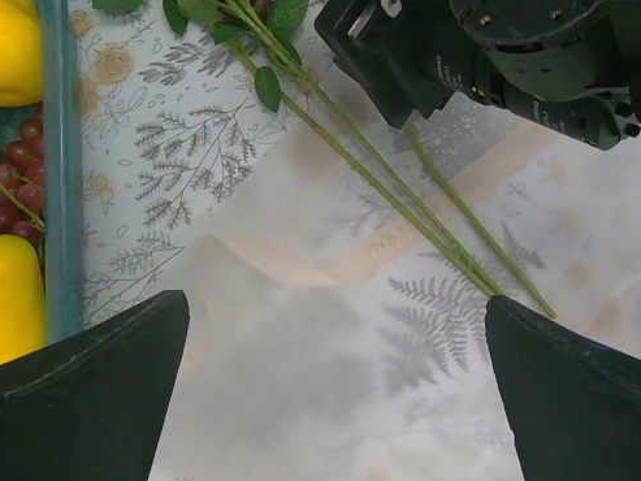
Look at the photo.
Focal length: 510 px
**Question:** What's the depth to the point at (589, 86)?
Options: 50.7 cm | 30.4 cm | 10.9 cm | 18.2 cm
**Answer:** 18.2 cm

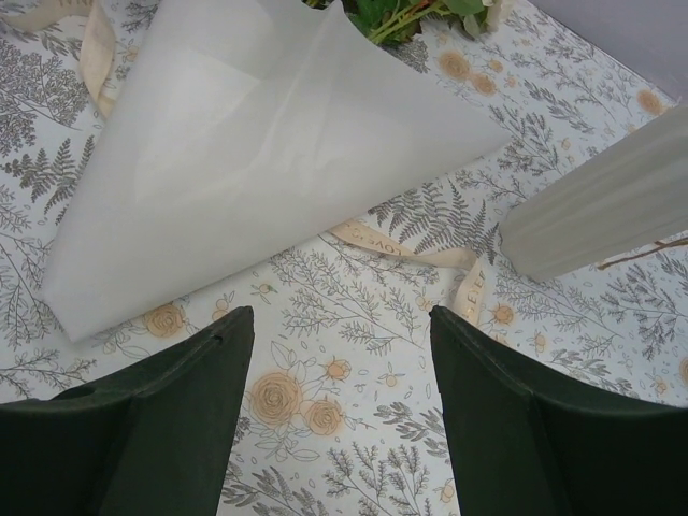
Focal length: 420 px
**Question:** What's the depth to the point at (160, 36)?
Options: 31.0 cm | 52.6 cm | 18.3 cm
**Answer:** 31.0 cm

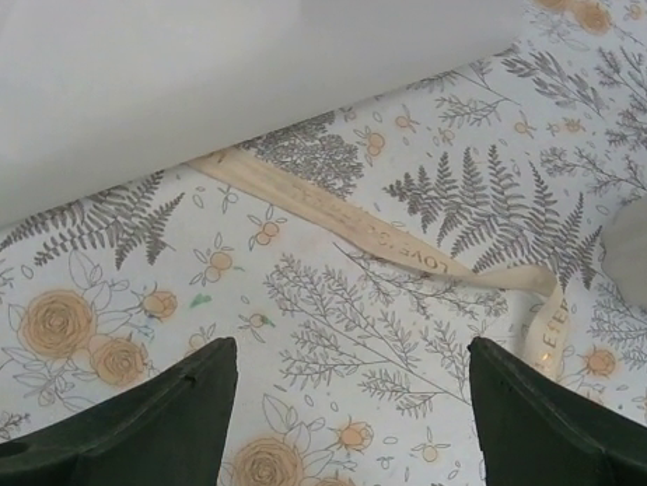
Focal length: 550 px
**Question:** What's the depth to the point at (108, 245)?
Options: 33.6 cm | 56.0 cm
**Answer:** 33.6 cm

